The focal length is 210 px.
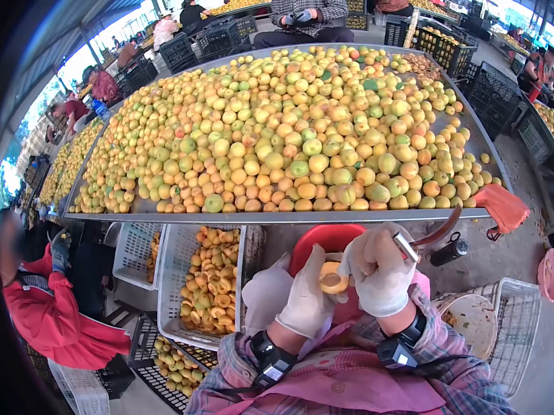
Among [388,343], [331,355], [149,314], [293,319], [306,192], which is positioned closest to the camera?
[388,343]

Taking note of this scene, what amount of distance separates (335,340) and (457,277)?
0.738 meters

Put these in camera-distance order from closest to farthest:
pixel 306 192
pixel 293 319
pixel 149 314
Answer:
pixel 293 319 < pixel 306 192 < pixel 149 314

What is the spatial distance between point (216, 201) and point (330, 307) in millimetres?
385

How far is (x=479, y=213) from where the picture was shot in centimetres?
37.7

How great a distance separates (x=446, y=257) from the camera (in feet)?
1.967

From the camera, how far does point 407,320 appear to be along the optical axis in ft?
0.640

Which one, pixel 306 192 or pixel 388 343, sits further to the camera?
pixel 306 192

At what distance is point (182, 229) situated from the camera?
0.861 meters

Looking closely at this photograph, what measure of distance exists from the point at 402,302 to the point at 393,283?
54mm

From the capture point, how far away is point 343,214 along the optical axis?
1.515ft

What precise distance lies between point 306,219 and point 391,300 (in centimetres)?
30.2

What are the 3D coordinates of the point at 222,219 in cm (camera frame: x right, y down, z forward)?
(-13.8, 3.1, 52.5)

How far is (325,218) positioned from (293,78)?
51.1 cm

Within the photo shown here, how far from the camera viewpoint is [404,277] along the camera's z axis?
0.561 feet

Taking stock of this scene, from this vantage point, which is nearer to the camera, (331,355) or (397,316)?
(397,316)

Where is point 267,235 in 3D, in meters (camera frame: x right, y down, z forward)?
(-0.042, 0.124, 0.964)

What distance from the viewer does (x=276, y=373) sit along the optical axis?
0.211 metres

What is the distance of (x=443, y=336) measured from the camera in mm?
191

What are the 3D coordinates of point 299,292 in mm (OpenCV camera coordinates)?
(28, 116, 274)

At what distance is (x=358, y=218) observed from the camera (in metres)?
0.448

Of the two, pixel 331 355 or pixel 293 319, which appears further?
pixel 331 355

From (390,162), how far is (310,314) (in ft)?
1.329
